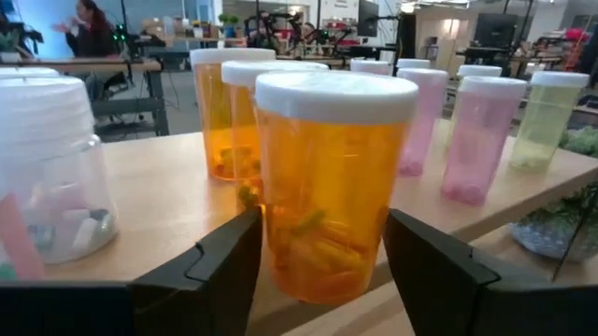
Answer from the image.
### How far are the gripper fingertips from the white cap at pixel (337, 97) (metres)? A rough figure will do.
approx 0.05 metres

